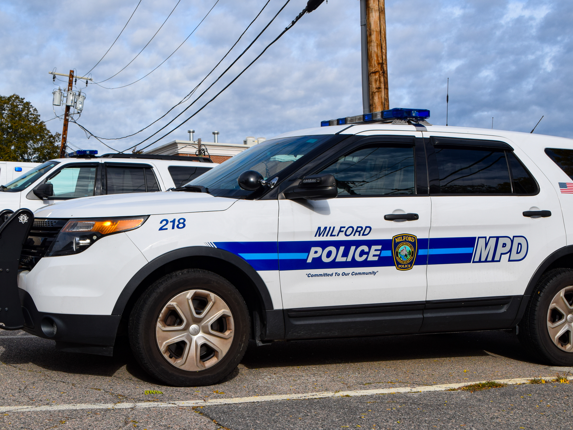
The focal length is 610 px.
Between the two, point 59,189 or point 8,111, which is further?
point 8,111

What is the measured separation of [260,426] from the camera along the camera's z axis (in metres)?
3.37

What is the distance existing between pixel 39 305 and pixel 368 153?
2.54 meters

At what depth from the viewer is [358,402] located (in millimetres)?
3831

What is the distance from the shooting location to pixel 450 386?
4.30 meters

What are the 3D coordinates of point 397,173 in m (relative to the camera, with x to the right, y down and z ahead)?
(0.85, -0.32, 4.70)

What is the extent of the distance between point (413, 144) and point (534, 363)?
7.00 ft

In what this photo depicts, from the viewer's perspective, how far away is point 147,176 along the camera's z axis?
1042 cm

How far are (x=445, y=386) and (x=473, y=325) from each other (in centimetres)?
68

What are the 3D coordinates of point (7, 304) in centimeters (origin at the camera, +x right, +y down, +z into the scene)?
(-186, 60, 420)

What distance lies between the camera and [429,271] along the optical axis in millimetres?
4607

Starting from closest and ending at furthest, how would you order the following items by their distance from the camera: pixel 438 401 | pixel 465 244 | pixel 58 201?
pixel 438 401 < pixel 465 244 < pixel 58 201

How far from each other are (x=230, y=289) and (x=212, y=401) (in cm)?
74

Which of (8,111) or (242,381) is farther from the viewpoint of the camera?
(8,111)

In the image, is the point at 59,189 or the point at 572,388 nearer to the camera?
the point at 572,388

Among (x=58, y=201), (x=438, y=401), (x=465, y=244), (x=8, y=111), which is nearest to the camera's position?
(x=438, y=401)

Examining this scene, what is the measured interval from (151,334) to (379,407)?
1523 mm

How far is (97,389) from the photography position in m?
4.06

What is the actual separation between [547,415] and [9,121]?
52.7m

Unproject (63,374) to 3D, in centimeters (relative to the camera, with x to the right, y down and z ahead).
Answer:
(-157, 113, 442)

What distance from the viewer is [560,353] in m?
4.93

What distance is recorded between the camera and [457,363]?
509 centimetres

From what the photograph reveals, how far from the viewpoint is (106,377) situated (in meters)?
4.36
